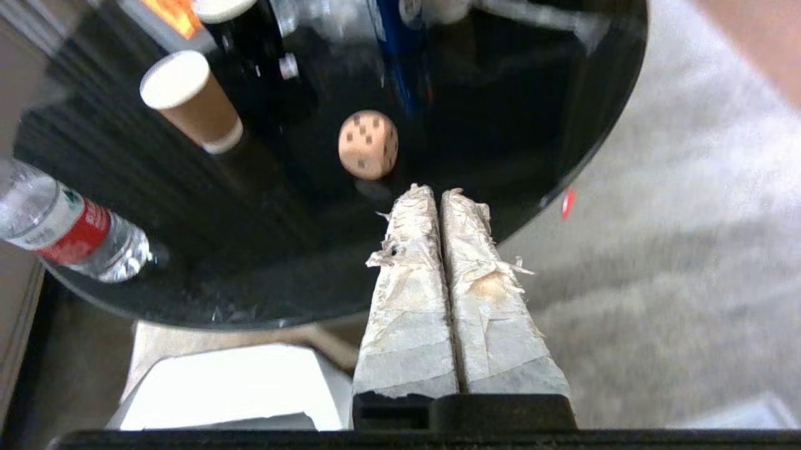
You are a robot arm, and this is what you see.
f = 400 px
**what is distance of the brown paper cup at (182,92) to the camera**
0.444 metres

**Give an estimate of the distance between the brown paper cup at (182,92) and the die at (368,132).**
0.216 metres

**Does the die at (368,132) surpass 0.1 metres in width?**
no

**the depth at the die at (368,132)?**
0.419 metres

